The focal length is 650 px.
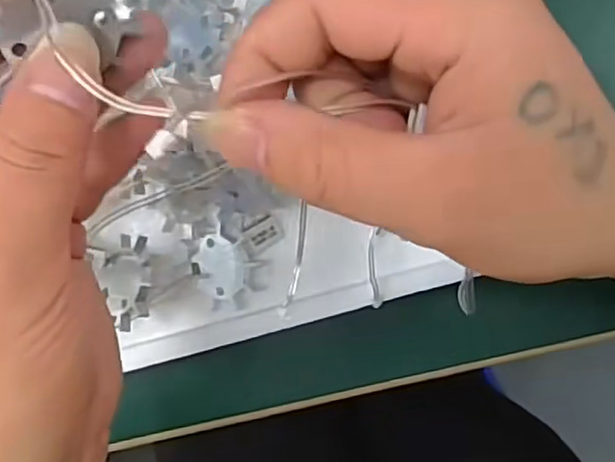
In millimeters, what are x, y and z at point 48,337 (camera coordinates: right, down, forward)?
(-61, 25, 165)

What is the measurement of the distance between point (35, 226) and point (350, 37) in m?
0.087

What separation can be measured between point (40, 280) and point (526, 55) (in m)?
0.125

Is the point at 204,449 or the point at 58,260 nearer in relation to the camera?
the point at 58,260

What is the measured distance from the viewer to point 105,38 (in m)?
0.181

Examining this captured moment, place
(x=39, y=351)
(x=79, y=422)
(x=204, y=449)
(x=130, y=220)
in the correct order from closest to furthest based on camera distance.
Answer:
(x=39, y=351), (x=79, y=422), (x=130, y=220), (x=204, y=449)

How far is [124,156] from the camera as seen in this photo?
0.676ft

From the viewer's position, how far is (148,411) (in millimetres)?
324

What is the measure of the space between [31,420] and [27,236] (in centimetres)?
4.6

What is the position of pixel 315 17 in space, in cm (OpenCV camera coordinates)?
(0.2, -5.0, 15.1)

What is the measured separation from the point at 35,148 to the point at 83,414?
7.3 cm

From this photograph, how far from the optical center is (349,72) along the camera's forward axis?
17.3 cm

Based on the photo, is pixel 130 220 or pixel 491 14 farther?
pixel 130 220

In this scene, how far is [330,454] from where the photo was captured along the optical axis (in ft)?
1.508

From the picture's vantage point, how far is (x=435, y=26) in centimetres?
14.3

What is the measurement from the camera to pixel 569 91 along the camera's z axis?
14.5 cm

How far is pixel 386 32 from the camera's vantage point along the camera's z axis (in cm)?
14.7

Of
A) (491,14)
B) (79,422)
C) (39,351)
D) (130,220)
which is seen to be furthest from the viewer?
(130,220)

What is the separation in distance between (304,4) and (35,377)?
109mm

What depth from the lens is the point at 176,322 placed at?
11.85 inches

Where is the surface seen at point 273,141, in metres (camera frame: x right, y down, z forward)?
(-0.007, -0.021, 0.155)

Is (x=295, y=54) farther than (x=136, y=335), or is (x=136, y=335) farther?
(x=136, y=335)
